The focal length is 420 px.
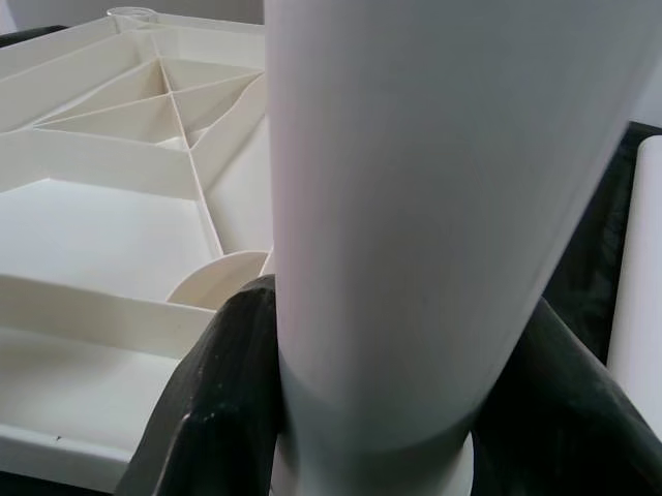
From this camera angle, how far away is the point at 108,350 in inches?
5.91

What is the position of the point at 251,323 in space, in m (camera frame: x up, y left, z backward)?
(-0.012, 0.012, -0.064)

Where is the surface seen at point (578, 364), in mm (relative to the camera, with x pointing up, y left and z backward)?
(-17, -35, -58)

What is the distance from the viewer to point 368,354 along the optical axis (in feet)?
0.17

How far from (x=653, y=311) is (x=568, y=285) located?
0.04 m

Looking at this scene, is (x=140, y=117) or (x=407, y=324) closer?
(x=407, y=324)

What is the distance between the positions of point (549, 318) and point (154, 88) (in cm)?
35.4

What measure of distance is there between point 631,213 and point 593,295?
0.10 metres

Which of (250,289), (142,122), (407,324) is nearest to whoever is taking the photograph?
(407,324)

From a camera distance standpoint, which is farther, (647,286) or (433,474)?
(647,286)

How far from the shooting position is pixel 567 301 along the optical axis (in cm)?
20.9

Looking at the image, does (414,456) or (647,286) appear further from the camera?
(647,286)

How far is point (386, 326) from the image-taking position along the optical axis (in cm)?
5.0

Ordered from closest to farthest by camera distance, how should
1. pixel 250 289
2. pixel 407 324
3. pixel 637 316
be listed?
pixel 407 324, pixel 250 289, pixel 637 316

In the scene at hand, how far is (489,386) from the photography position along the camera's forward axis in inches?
2.37

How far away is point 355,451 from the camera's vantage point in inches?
2.38

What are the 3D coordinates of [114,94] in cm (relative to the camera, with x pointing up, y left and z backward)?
(11.2, 15.9, -30.6)

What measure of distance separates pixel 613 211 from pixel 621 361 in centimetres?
15.1

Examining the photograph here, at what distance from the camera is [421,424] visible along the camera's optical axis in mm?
57

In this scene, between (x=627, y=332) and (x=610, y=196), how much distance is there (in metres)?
0.16

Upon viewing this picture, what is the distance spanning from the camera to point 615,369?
0.17 m

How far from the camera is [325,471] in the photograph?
65 mm
